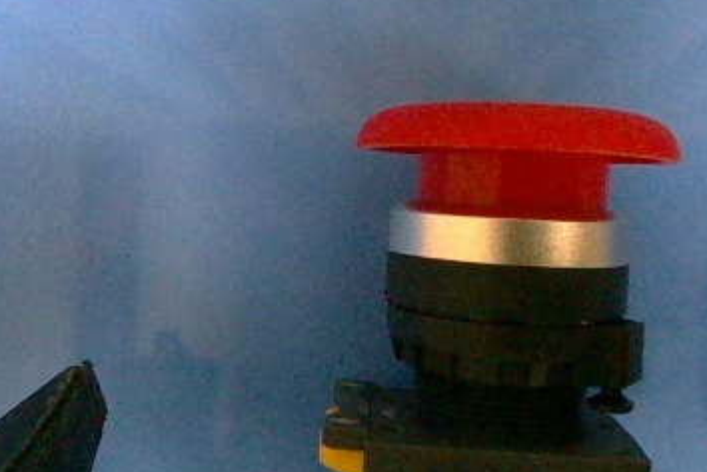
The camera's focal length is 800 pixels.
How far must the arm move sideways so the gripper is aligned with the button seen at (512,395)? Report lengths in cm. A rough figure will do. Answer: Right: 1 cm
How far away from the viewer does the button seen at (512,395) sit? Report lengths in cm. A rough figure will do. Answer: 9 cm
